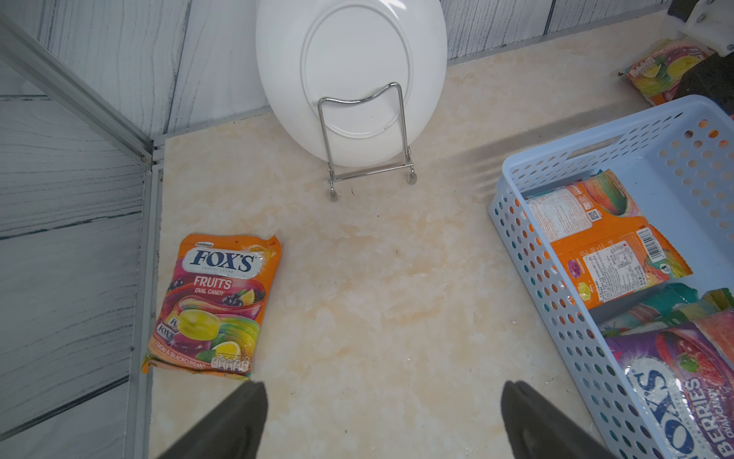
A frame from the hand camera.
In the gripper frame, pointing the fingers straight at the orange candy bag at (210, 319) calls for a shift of 0.186 m to the left and 0.114 m down.
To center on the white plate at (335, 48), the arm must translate left.
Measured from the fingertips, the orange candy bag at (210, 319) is 0.270 m away.
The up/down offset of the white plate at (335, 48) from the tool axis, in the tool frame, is 0.131 m up.
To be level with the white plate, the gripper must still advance 0.229 m.
